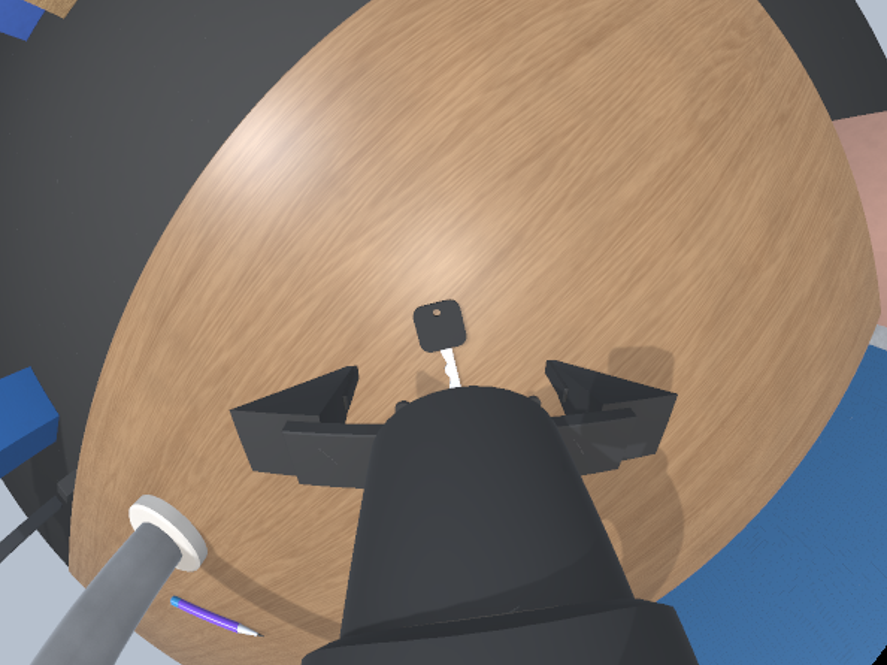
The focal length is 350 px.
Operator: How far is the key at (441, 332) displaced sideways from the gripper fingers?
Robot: From here, 4 millimetres to the left.
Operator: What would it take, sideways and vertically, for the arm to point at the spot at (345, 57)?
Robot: Translate 58 millimetres to the left and 157 millimetres up.
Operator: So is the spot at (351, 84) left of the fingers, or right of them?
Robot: I'm going with left.
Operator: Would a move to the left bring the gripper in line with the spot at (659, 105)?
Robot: No.
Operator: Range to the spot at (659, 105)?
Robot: I'd say 159 millimetres.
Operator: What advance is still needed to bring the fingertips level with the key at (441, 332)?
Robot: Something like 41 millimetres.
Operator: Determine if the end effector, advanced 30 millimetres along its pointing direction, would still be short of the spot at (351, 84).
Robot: Yes.
